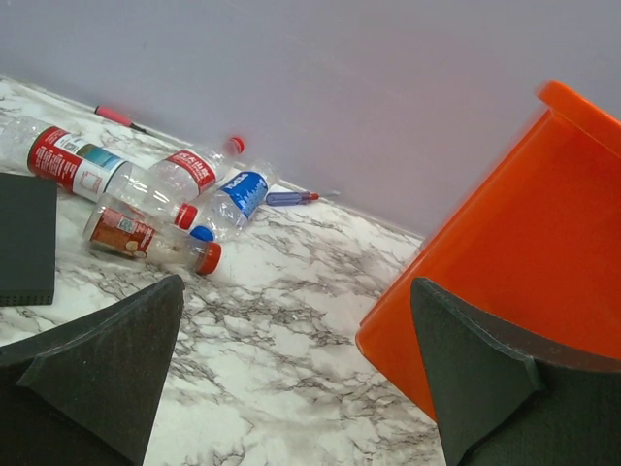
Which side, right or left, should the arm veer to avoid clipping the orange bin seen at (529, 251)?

left

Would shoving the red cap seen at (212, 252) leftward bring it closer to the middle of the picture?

no

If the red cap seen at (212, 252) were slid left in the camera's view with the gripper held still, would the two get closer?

no

